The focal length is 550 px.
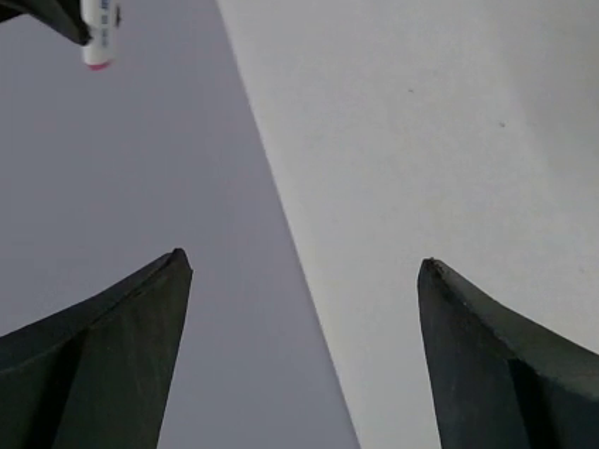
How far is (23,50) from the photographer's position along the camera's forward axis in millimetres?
641

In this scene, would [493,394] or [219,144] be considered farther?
[219,144]

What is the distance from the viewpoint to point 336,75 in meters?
0.455

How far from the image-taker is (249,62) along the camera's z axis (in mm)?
638

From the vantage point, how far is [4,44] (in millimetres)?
636

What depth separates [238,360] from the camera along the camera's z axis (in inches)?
25.73

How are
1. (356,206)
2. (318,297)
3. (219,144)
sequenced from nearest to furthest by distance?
(356,206) → (318,297) → (219,144)

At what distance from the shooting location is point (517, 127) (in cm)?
28.8

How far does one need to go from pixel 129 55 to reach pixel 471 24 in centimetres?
49.5

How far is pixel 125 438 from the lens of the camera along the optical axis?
0.108 meters

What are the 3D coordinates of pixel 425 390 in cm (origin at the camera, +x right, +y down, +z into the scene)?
(10.7, 14.0, 46.8)

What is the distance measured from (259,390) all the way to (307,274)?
0.478ft

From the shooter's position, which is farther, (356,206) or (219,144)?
(219,144)

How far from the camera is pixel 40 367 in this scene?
79 millimetres

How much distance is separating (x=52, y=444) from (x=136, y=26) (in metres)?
0.687

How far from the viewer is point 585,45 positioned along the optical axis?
0.237 m

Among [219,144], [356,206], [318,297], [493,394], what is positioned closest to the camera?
[493,394]

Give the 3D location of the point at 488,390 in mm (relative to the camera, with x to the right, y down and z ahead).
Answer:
(31, 27, 89)

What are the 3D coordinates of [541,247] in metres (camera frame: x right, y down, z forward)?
(0.133, 0.013, 0.297)

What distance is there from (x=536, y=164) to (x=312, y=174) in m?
0.297

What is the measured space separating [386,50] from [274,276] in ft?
1.210

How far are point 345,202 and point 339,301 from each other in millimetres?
131
